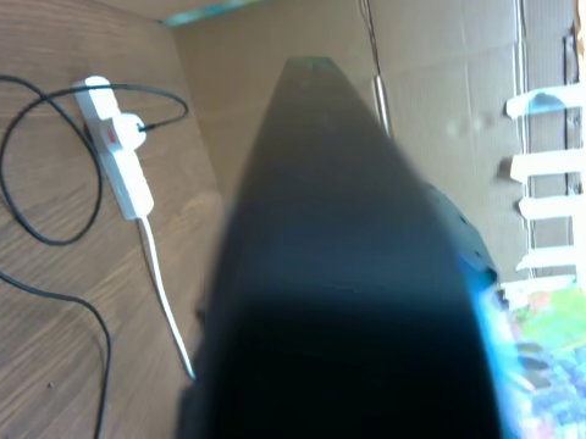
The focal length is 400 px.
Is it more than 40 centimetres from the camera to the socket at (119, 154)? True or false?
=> true
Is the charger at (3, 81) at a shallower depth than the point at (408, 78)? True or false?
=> true
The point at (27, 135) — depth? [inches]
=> 17.2 inches
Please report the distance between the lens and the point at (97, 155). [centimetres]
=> 55.3 centimetres
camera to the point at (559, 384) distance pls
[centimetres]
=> 114.5 centimetres
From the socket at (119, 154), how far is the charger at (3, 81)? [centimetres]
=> 16.9 centimetres
